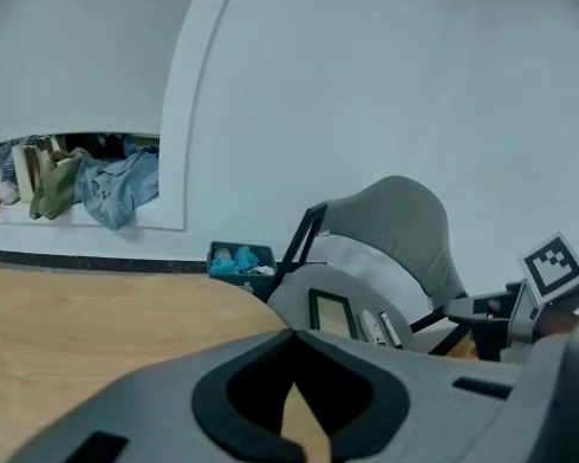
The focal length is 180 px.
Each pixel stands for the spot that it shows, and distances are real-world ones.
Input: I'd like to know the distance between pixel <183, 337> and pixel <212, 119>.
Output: 61.9 centimetres.
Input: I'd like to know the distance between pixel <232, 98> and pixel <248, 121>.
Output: 9.3 centimetres.
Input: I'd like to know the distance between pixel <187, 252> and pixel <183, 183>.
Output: 33.8 centimetres.
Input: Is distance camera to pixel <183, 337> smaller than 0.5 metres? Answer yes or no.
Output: Yes.
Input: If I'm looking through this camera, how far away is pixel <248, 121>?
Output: 56.4 centimetres.
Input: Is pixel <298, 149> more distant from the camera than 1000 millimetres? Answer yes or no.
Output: No.
